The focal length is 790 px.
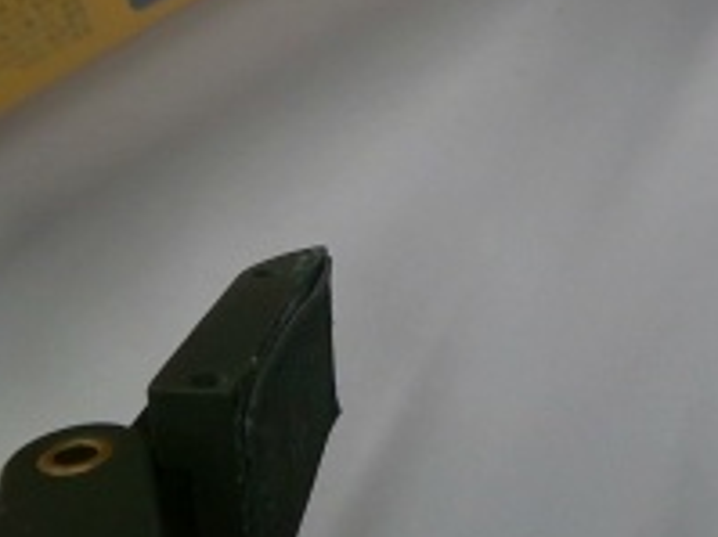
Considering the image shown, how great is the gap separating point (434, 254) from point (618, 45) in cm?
8.8

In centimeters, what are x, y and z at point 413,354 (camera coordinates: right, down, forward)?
(1.3, 2.0, 17.8)

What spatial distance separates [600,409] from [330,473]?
6.4cm

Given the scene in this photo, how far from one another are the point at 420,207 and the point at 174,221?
0.057 metres

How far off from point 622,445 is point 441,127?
0.091m

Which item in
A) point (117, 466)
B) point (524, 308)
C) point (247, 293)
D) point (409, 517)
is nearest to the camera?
point (117, 466)

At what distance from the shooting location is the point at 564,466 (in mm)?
171

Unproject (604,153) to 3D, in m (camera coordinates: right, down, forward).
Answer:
(0.066, -0.031, 0.204)

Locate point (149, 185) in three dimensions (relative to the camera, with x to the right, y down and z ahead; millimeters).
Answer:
(-47, -19, 189)

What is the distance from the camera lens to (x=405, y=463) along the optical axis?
0.554ft

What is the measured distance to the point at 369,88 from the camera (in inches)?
8.08

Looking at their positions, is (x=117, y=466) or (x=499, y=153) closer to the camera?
(x=117, y=466)

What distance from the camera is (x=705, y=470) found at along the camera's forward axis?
0.567ft

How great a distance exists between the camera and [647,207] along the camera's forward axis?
7.83 inches

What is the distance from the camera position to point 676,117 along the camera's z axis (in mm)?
211

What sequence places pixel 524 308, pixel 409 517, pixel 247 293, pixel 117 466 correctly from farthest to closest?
pixel 524 308
pixel 409 517
pixel 247 293
pixel 117 466

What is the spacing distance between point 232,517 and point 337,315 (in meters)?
0.106

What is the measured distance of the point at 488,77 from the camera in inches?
8.27

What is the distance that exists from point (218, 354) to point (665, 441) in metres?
0.132

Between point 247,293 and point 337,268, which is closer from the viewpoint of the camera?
point 247,293

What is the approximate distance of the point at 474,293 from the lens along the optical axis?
18.5 centimetres

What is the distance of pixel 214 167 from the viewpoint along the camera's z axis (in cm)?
19.3

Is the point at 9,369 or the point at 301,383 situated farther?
the point at 9,369
